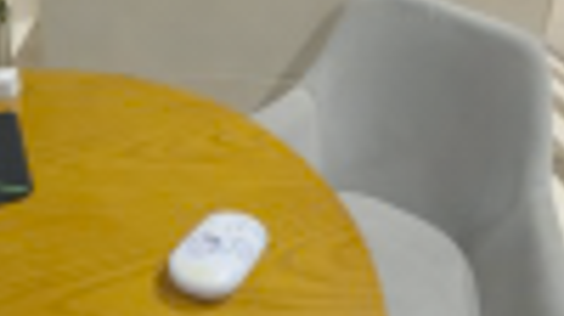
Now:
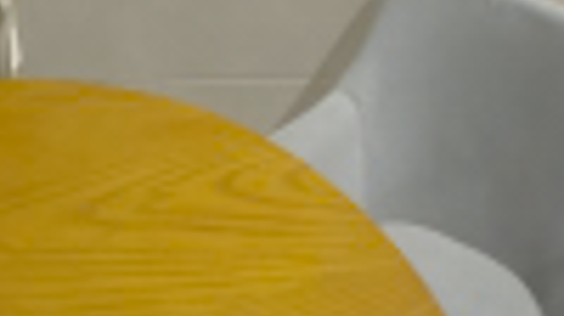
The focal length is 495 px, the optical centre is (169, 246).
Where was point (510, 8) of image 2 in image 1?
[444, 20]
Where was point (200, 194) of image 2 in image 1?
[199, 144]
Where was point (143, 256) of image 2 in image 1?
[168, 174]
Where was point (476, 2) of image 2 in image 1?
[415, 16]
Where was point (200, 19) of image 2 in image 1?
[191, 27]
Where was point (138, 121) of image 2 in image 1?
[156, 101]
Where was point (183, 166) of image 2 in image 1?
[188, 128]
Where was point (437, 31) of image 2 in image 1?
[381, 39]
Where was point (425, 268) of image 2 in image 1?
[368, 225]
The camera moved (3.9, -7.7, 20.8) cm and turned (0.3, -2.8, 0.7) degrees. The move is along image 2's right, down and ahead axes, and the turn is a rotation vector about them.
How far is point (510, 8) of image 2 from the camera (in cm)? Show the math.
Match in image 1: (444, 20)
Lens distortion: too large to triangulate
Depth ~ 60.2 cm
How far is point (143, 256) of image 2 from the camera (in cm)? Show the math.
Match in image 1: (168, 174)
Lens distortion: small
Without the rotation = (168, 174) rotated by (-0.3, 2.8, -0.7) degrees = (191, 176)
Parallax in y = 176 - 256 = -80 px
Pixels from centre = 176 - 246 = -70 px
Depth = (focal length * move down - pixels from centre * move ahead) / parallax = (495 * (-7.7) - (-70) * 20.8) / (-80) = (-3811.5 - (-1456)) / (-80) = -2355.5 / (-80) = 29.4 cm
